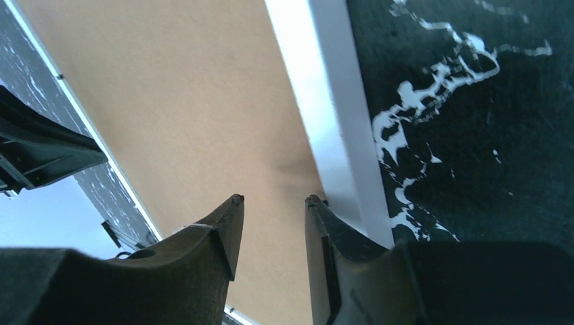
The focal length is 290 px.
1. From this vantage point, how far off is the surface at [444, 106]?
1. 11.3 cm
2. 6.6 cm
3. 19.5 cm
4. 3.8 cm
1
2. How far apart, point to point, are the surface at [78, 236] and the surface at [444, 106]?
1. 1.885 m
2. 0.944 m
2
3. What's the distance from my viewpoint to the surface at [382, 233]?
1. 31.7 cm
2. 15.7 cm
2
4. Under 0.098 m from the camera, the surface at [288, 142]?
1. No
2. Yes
1
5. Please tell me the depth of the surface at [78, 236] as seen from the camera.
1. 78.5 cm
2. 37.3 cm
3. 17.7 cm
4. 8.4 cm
1
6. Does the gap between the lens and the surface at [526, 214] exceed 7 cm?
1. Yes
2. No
1
